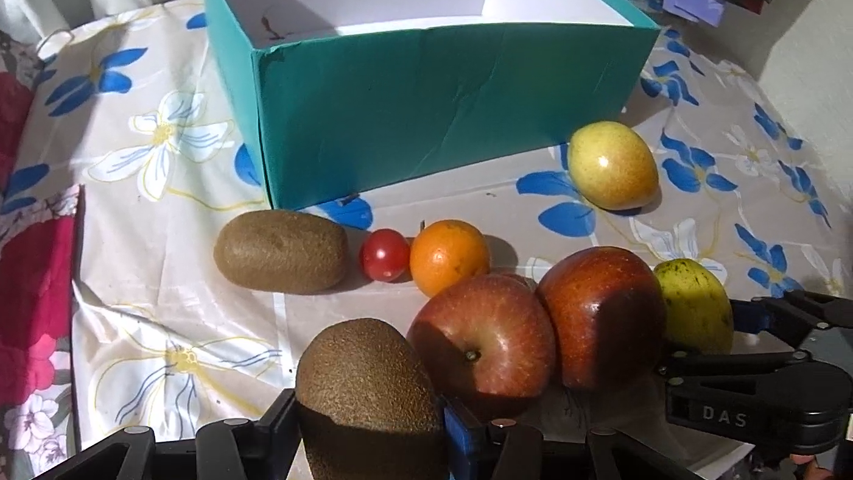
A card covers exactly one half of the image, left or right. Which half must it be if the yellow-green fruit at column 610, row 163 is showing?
Left
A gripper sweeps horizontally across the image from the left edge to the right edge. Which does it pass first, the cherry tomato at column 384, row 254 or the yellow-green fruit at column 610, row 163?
The cherry tomato
